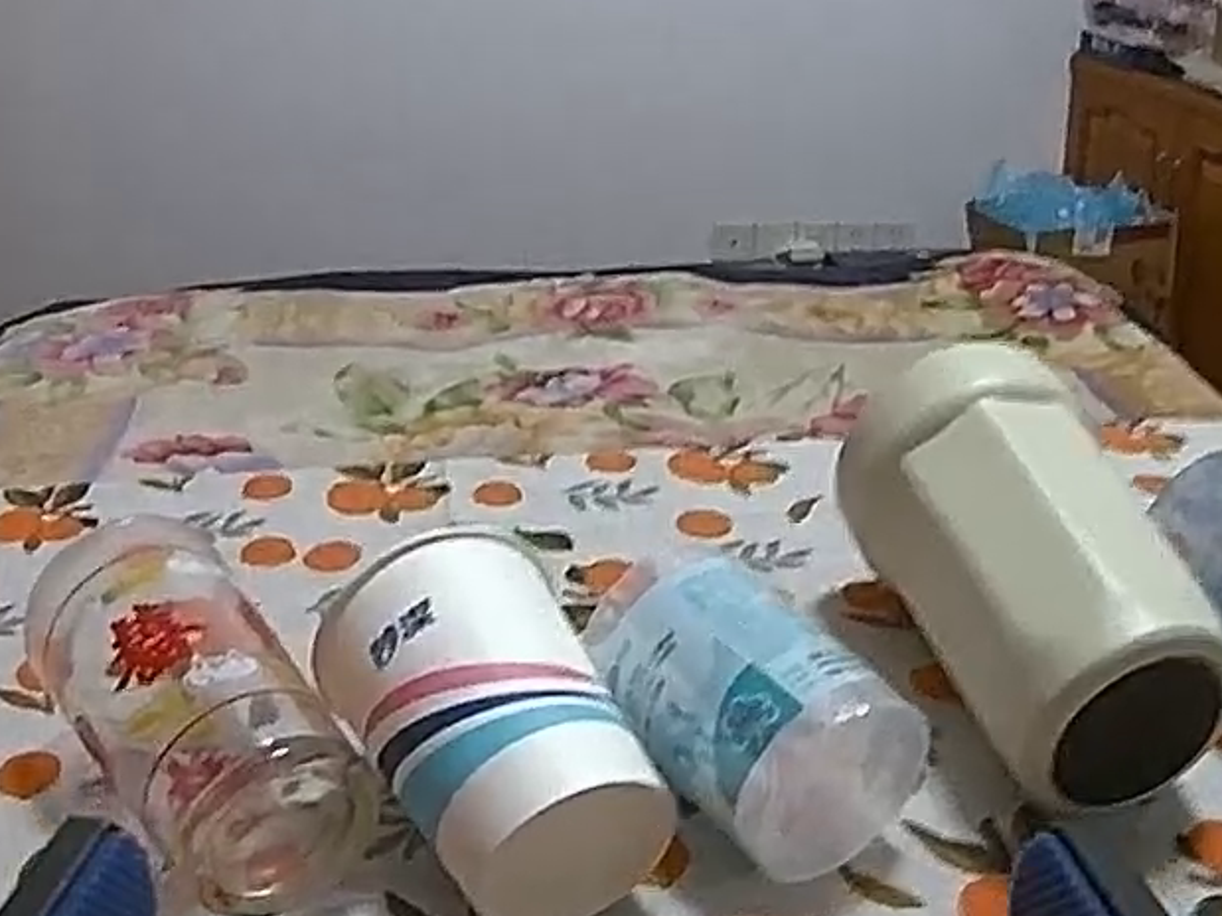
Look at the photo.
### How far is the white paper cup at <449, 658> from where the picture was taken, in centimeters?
28.1

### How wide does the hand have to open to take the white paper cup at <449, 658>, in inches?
2.1

